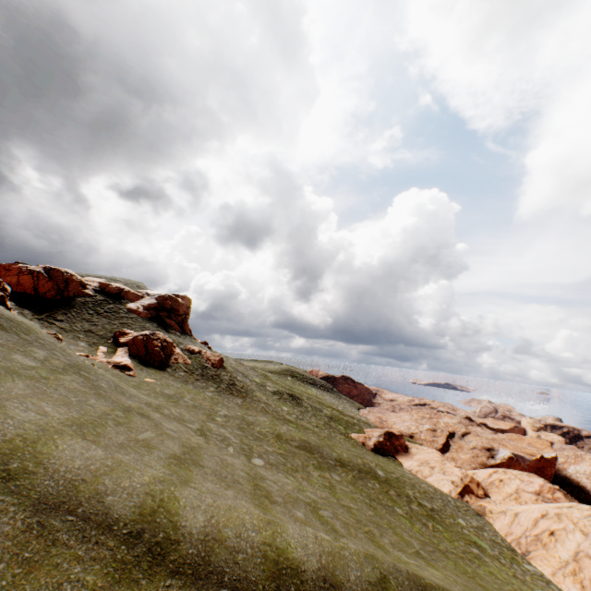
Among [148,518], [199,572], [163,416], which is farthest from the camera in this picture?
[163,416]

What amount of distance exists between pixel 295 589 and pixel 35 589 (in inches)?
201

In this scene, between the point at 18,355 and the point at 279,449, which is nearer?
the point at 18,355

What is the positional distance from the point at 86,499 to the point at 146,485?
1.58 m

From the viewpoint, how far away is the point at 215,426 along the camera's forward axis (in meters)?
22.2

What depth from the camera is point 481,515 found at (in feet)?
96.6

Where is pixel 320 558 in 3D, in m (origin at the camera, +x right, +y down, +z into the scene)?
(0.68, 7.04, 7.92)

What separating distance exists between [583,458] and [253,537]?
9746 cm

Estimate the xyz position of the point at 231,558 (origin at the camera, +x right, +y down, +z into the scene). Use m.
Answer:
(-1.45, 5.94, 6.68)

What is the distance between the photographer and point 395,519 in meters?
20.2

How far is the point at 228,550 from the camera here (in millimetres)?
6820

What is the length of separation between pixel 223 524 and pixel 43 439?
192 inches

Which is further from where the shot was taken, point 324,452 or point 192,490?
point 324,452

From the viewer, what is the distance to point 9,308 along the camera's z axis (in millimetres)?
17969

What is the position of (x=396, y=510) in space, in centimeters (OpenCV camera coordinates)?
(747, 1586, 2183)

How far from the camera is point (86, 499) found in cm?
613

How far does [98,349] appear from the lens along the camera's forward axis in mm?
28281

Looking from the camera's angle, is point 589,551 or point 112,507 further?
point 589,551

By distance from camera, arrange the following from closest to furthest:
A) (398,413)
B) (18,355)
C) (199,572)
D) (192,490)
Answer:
(199,572) → (192,490) → (18,355) → (398,413)

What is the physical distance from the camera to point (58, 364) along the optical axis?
13.2 meters

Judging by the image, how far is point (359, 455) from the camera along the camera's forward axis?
30.8 metres

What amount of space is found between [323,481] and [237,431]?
742cm

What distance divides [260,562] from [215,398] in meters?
24.4
